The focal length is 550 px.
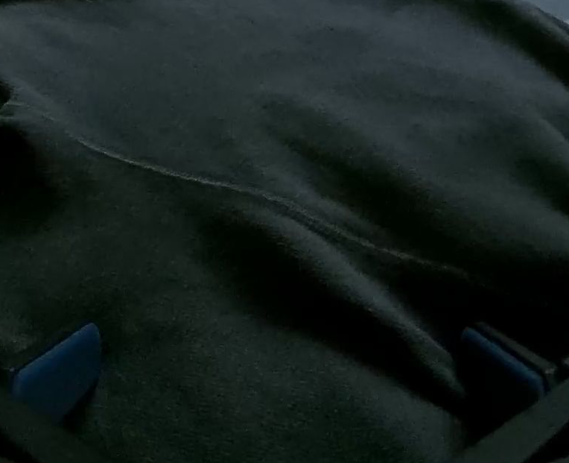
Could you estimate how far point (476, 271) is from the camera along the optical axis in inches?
6.08

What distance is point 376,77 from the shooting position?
209 mm

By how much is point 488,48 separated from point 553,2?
0.081m

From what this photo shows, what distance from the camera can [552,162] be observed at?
0.174 m

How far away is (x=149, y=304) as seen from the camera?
0.509 feet

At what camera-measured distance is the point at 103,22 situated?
23.7 centimetres

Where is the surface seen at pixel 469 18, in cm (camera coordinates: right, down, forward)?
(8.9, -10.1, 24.2)

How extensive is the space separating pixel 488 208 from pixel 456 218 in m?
0.011

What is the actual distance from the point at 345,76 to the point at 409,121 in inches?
1.35

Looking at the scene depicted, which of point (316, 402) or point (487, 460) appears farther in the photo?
point (316, 402)

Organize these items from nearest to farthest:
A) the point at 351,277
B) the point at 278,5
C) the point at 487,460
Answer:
the point at 487,460, the point at 351,277, the point at 278,5

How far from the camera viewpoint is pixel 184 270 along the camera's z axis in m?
0.160

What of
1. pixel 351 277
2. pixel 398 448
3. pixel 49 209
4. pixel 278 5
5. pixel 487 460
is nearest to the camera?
pixel 487 460

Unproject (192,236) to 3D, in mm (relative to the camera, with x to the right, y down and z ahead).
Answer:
(-28, 2, 166)

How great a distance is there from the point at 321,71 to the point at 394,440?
141 millimetres

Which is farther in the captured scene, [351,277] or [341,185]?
[341,185]

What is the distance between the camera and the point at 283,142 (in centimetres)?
18.6

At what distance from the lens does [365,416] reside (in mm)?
135

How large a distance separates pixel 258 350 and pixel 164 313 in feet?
0.095

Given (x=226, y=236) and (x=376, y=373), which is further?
(x=226, y=236)

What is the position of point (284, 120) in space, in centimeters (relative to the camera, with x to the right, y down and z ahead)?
(0.0, -3.9, 19.2)

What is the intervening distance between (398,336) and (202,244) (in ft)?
0.207

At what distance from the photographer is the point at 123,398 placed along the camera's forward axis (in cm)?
14.0
